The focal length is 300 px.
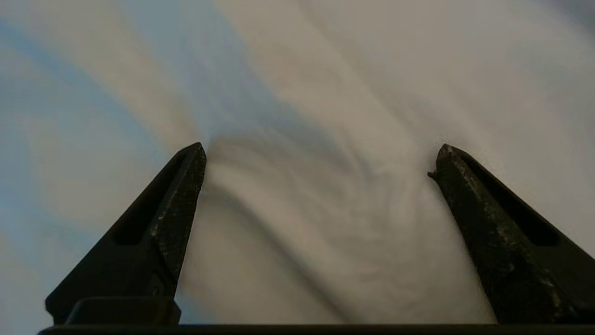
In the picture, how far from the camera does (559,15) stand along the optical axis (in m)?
0.149

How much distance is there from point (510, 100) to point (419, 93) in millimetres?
48

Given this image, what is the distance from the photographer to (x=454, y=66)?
154mm

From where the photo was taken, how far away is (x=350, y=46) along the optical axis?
149 mm

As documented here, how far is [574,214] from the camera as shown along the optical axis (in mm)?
138

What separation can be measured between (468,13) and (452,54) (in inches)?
0.94

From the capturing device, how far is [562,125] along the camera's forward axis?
145mm

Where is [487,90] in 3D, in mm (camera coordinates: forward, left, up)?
(152, -96, 40)

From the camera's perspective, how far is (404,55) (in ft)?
0.503

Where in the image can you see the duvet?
(297, 218)

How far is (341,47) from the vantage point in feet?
0.485

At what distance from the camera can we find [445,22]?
157 mm

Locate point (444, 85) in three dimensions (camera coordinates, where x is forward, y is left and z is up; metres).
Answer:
(0.150, -0.073, 0.042)
